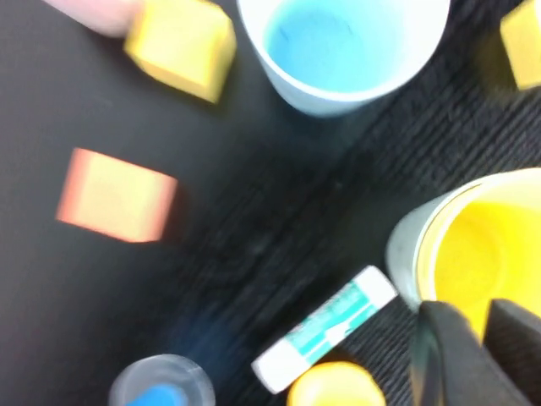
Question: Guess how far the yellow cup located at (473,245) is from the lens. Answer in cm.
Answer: 27.2 centimeters

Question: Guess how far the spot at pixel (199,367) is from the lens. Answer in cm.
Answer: 28.1 centimeters

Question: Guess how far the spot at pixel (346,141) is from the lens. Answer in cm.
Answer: 28.9 centimeters

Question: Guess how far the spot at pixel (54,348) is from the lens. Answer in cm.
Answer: 28.3 centimeters

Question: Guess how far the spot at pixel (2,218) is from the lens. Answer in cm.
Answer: 28.5 centimeters

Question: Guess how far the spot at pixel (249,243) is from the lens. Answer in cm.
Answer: 28.6 centimeters

